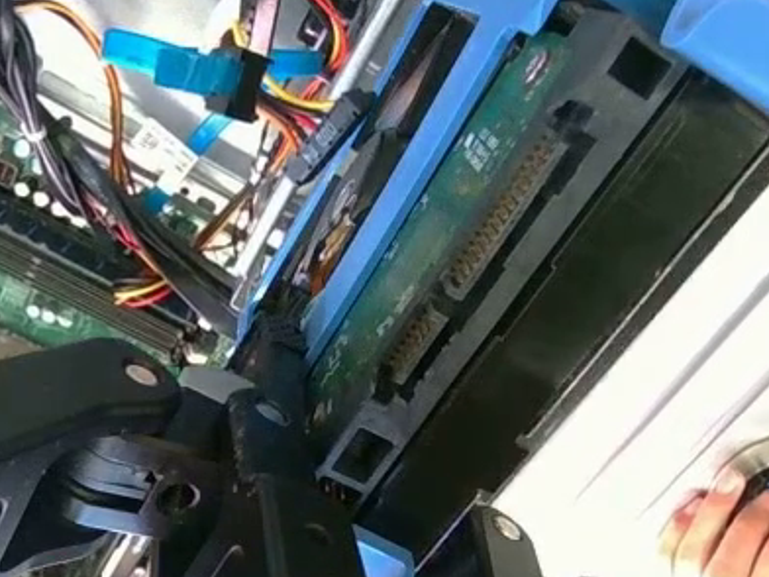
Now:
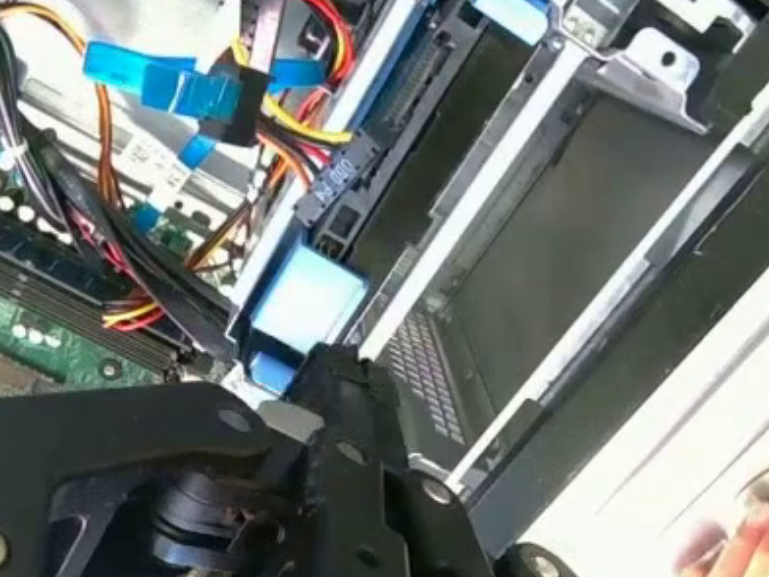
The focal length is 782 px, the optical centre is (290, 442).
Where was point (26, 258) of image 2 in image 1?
[41, 240]
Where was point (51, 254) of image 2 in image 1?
[65, 238]
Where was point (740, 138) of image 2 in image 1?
hidden
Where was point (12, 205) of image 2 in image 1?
[28, 191]
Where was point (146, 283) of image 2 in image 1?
[154, 262]
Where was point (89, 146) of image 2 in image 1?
[101, 135]
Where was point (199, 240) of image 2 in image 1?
[204, 224]
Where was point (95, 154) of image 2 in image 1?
[106, 143]
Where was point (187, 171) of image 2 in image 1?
[193, 157]
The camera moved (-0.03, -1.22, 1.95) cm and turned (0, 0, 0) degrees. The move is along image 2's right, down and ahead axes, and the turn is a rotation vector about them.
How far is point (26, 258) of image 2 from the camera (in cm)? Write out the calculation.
Match in image 1: (41, 240)
Lens distortion: small
Corrected for the turn = (41, 240) rotated by (0, 0, 0) degrees = (41, 240)
Disparity in y = 240 − 258 = -18 px
Pixels from centre = 240 − 442 = -202 px
Depth = (focal length × move down − pixels from centre × move ahead) / disparity = (782 × (-1.22) − (-202) × 1.95) / (-18) = (-954.04 − (-393.9)) / (-18) = -560.14 / (-18) = 31.1 cm
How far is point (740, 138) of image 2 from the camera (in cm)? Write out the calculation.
Match in image 1: hidden, so can't triangulate
Estimated depth ≈ 17.3 cm
